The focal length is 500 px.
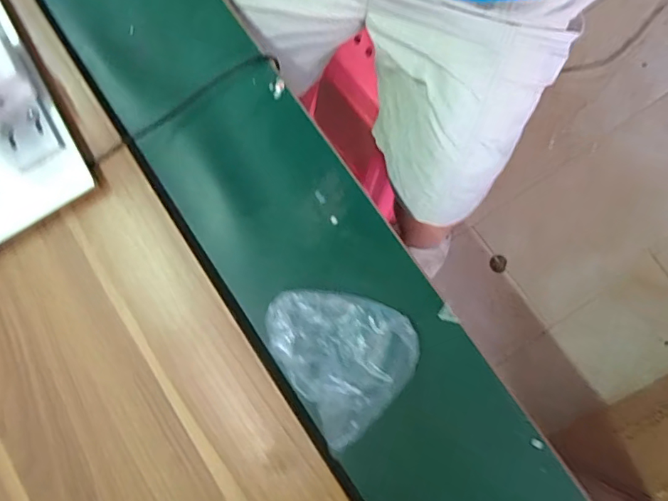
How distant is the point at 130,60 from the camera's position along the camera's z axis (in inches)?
20.61

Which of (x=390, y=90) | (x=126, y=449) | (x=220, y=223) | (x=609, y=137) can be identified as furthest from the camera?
(x=609, y=137)

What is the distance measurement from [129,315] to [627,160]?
1307 mm

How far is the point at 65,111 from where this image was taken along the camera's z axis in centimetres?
47.7

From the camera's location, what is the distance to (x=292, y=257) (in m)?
0.513

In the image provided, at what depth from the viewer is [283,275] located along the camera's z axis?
51.0cm

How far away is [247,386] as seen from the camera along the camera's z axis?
46.3 centimetres

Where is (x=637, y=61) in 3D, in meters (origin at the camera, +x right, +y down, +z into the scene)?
(0.786, -0.499, 1.370)

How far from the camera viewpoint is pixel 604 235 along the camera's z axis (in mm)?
1302

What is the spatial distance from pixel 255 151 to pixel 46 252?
23.5 centimetres

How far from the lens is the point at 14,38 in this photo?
47.2 centimetres

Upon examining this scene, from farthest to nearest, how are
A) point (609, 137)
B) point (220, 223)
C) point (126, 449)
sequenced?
point (609, 137)
point (220, 223)
point (126, 449)

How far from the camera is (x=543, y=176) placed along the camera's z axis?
1328 millimetres

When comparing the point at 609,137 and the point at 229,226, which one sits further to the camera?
the point at 609,137

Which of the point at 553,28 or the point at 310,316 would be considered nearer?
the point at 310,316

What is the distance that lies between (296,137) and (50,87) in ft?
0.867

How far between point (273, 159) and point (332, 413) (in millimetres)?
257

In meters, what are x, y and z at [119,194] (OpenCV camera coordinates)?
(-0.217, -0.056, 0.477)

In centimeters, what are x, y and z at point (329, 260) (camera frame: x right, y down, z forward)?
(-0.7, 1.0, 51.2)

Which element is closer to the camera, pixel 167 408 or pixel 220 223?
pixel 167 408

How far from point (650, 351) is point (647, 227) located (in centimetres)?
29.6

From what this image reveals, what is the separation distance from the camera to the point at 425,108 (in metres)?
0.622

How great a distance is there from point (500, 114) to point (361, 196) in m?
0.190
